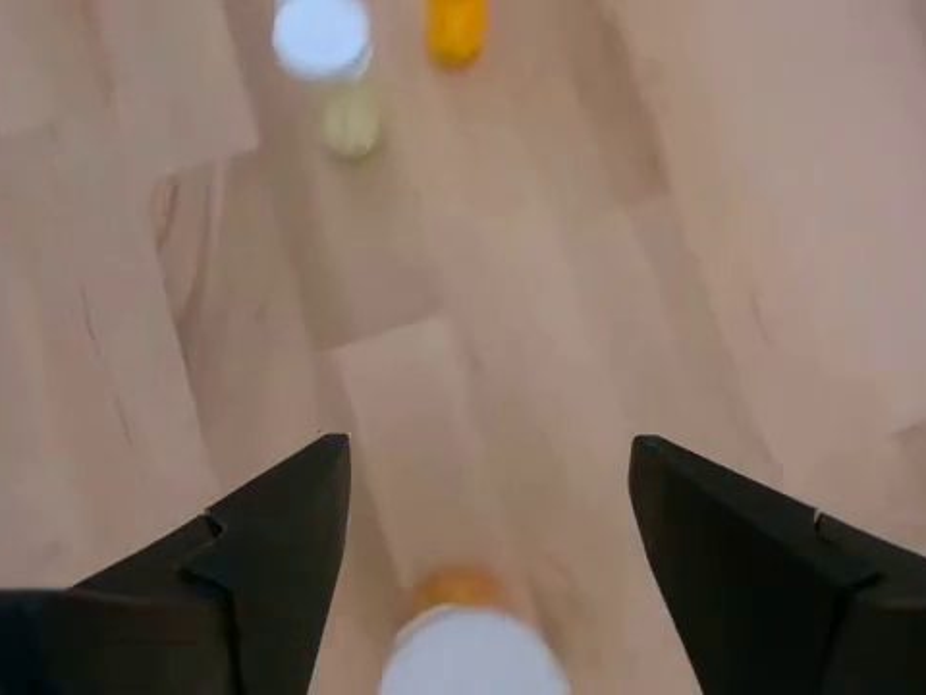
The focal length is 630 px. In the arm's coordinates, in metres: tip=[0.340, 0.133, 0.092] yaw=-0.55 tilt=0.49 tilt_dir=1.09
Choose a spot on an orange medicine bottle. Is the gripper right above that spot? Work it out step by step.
Orange medicine bottle: pixel (473, 647)
Where the gripper would land: (480, 446)
Error right in the picture ≈ -0.003 m
Error up in the picture ≈ -0.047 m
Picture right, in the arm's axes = (cos(yaw), sin(yaw)) = (cos(-0.55), sin(-0.55)) = (0.853, -0.523)
Picture up, in the arm's axes = (-sin(yaw), cos(yaw)) = (0.523, 0.853)
Move = error right × picture right + error up × picture up = -0.003 × (0.853, -0.523) + (-0.047) × (0.523, 0.853) = (-0.027, -0.039) m
Target = tip + move = (0.340, 0.133) + (-0.027, -0.039) = (0.313, 0.094) m
Distance to move = √((-0.027)² + (-0.039)²) = 0.047 m
Lined up (within 0.02 m)? 0.047 ≥ 0.02, so no
